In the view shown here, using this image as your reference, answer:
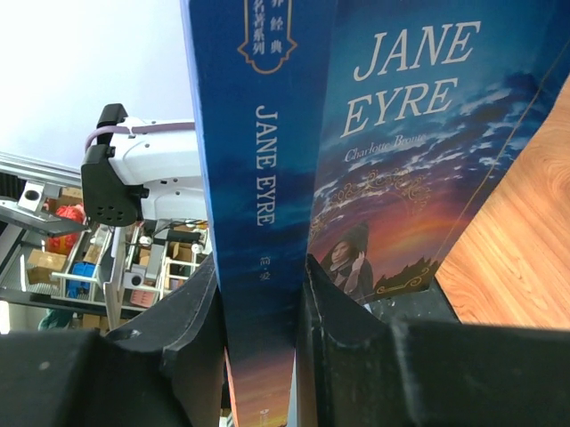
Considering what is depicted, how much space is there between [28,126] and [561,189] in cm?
84.9

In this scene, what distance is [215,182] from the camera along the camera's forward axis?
0.079 meters

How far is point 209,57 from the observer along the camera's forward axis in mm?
62

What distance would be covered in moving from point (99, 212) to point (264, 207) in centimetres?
40.8

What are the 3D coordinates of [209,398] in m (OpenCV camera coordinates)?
(-0.017, 0.042, 0.086)

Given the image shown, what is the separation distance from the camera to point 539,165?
367 mm

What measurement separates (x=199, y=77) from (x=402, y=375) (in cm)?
5.3

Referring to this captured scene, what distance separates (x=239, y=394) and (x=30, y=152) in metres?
0.817

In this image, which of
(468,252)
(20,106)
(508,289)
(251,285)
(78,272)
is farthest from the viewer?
(78,272)

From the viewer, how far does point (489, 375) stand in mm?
32

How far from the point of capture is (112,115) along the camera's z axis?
41.0cm

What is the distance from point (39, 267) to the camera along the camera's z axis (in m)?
3.911

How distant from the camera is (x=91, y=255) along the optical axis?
4.042 m

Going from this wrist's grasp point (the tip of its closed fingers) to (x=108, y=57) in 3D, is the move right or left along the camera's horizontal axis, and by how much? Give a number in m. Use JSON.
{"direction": "left", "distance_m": 0.298}

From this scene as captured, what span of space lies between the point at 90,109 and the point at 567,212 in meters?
0.746

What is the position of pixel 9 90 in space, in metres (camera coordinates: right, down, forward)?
(-0.514, -0.230, 0.671)

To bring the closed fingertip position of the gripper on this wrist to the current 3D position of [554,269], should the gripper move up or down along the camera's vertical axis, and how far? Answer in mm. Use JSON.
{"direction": "down", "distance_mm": 30}

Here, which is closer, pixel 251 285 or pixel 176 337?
pixel 176 337

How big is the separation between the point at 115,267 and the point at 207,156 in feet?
2.481

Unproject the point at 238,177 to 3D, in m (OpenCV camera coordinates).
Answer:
(-0.010, -0.008, 0.080)

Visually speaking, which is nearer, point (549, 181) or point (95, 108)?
point (549, 181)

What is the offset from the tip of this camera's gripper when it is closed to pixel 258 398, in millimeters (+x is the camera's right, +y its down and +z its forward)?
(5, 58, 4)

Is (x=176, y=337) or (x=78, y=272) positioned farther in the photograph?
(x=78, y=272)

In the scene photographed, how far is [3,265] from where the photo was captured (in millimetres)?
3781

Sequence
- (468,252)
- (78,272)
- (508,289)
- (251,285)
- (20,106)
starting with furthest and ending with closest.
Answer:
(78,272)
(20,106)
(468,252)
(508,289)
(251,285)

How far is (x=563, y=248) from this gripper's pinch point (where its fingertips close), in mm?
307

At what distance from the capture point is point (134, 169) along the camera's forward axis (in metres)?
0.398
